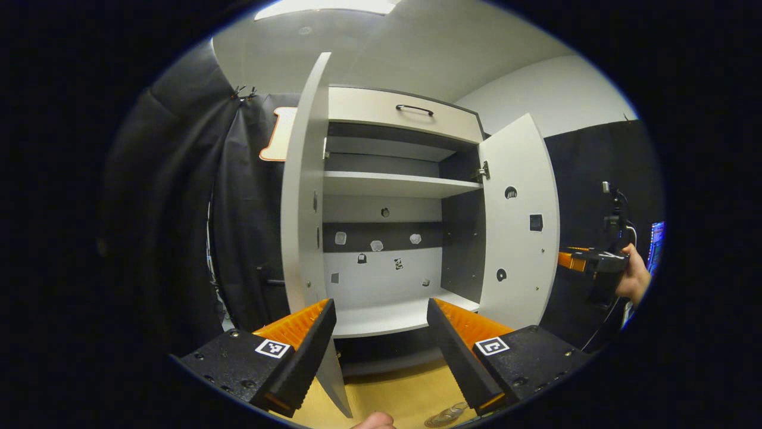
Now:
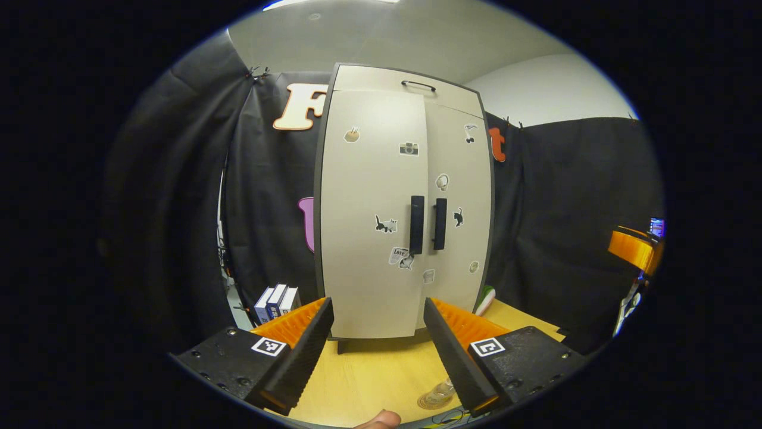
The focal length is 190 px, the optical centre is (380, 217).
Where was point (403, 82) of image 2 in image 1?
[398, 106]
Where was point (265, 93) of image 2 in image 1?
[251, 117]
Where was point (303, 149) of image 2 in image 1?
hidden
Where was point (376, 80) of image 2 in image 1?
[367, 104]
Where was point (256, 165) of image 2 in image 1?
[243, 199]
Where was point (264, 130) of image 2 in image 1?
[251, 159]
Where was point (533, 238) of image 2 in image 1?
hidden
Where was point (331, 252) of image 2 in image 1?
hidden
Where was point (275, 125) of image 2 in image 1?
[261, 155]
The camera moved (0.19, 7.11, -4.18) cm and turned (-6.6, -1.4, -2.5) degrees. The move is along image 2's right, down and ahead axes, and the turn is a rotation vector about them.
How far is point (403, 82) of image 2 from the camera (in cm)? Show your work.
In image 1: (398, 106)
Lens distortion: too large to triangulate
Depth: about 43.6 cm
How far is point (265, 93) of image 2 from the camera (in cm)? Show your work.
In image 1: (251, 117)
Lens distortion: too large to triangulate
Depth: about 59.8 cm
